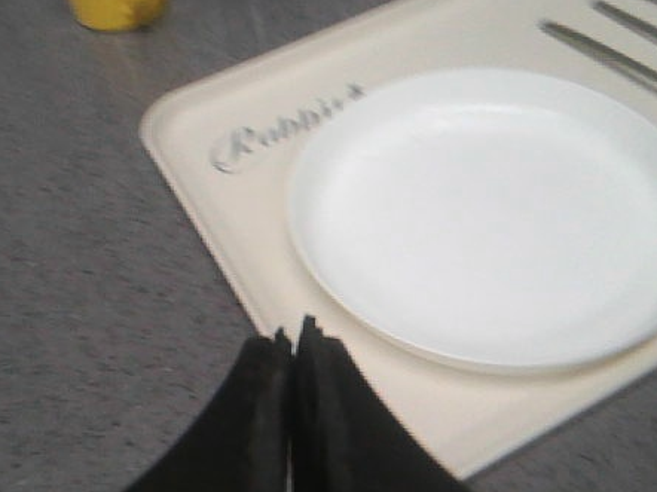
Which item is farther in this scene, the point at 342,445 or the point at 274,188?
the point at 274,188

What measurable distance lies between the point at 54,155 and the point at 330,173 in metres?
0.17

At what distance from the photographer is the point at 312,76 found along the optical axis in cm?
43.7

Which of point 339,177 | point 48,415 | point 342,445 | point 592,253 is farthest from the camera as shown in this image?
point 339,177

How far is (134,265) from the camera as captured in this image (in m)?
0.35

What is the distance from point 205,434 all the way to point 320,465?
0.01 metres

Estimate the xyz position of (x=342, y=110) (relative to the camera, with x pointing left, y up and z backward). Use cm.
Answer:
(-0.7, 7.1, -38.3)

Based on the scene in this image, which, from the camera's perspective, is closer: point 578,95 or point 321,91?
point 578,95

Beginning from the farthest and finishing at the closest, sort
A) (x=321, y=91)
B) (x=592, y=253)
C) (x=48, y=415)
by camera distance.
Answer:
(x=321, y=91), (x=592, y=253), (x=48, y=415)

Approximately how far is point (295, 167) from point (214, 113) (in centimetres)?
9.1

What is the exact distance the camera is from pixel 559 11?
0.46 metres

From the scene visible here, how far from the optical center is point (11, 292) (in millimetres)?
345

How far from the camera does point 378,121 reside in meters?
0.39

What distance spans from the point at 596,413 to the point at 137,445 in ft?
0.58

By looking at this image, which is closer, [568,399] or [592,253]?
[568,399]

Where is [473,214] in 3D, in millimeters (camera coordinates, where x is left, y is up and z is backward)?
(-69, 15, -352)

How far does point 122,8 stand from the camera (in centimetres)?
47.8

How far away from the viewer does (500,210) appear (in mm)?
352

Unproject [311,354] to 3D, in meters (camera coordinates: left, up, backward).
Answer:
(0.003, -0.017, -0.114)

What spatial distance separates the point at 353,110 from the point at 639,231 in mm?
151

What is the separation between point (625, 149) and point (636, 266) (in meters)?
0.07

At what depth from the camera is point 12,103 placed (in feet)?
1.48

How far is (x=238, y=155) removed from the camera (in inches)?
15.59
